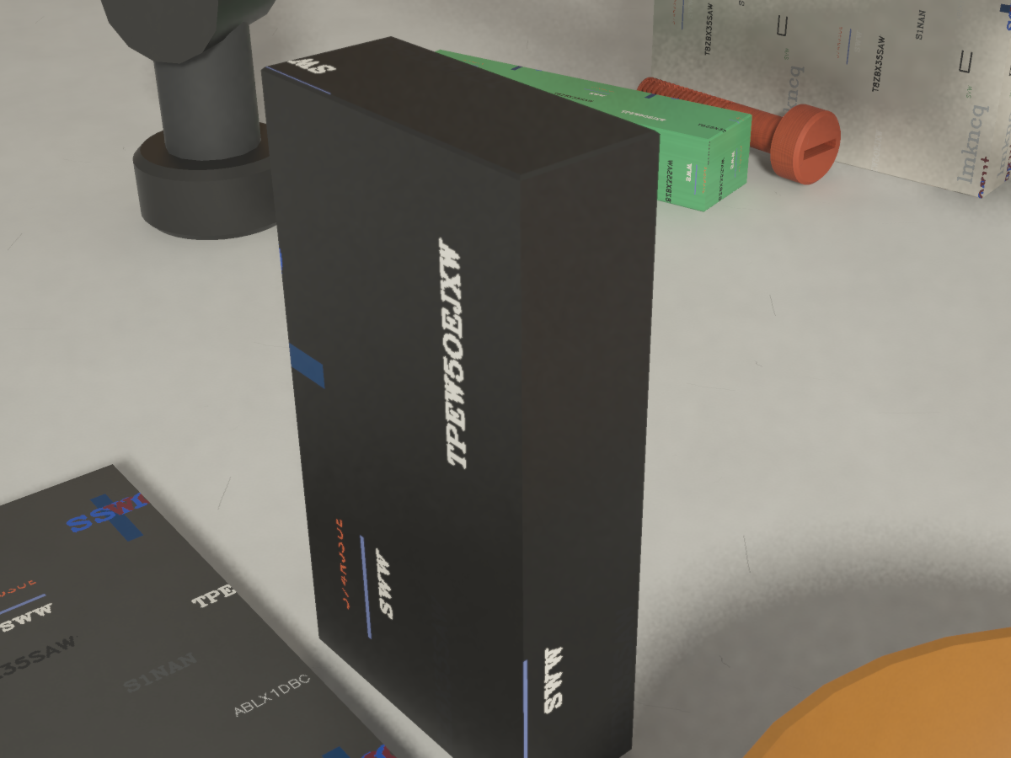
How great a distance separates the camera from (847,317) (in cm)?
57.9

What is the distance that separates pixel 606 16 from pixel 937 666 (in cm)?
74.4

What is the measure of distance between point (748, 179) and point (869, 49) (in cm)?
8.6

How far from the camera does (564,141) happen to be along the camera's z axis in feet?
0.907

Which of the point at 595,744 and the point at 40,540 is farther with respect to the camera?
the point at 40,540

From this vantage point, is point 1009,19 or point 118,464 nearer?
point 118,464

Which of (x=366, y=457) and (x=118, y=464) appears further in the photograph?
(x=118, y=464)

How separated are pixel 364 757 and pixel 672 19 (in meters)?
0.522

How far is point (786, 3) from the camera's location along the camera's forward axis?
712 millimetres

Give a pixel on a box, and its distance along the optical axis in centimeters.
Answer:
(469, 388), 29.8 centimeters

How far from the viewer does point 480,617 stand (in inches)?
12.92

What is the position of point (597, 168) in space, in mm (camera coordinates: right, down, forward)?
(18, -41, 273)

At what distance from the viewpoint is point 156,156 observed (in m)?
0.652

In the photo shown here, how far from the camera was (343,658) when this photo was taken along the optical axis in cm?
39.8

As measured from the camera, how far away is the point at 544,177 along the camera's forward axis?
10.41 inches

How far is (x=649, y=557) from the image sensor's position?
1.442ft

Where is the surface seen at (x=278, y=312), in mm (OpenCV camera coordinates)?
(-96, -28, 589)

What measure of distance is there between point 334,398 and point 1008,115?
45.4 cm
